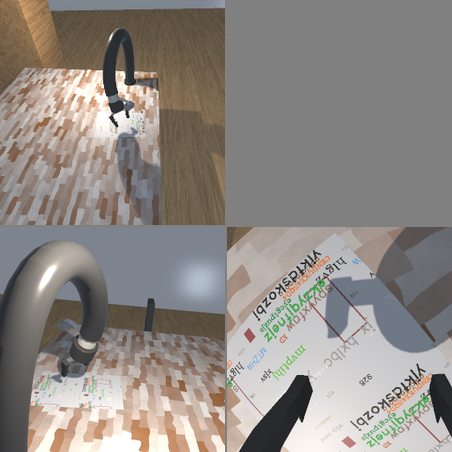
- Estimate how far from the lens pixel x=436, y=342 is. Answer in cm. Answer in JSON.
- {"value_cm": 18.2}
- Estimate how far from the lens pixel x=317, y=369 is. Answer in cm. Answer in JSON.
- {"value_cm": 19.9}
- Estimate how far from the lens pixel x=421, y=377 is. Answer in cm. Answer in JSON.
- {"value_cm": 18.6}
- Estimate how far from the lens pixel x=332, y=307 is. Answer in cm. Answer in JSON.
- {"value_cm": 19.3}
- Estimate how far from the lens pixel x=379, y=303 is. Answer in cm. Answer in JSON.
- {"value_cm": 18.7}
